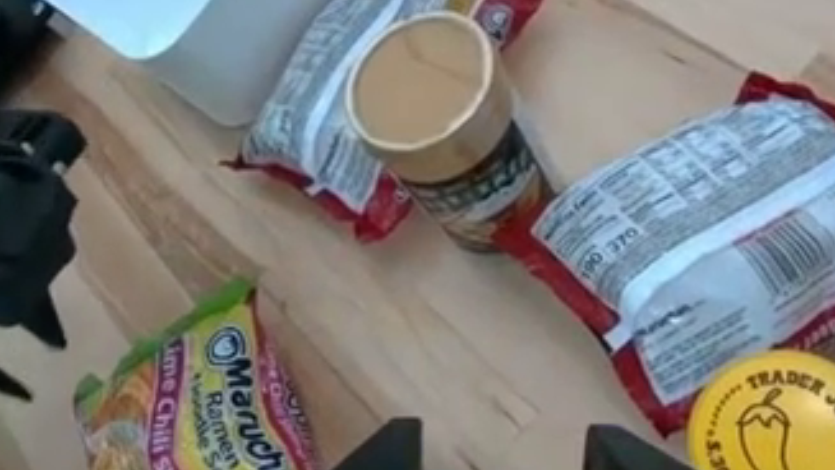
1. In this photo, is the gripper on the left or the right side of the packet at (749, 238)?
Left
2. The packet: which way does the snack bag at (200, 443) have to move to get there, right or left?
Right
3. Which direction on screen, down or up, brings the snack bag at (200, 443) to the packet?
Up
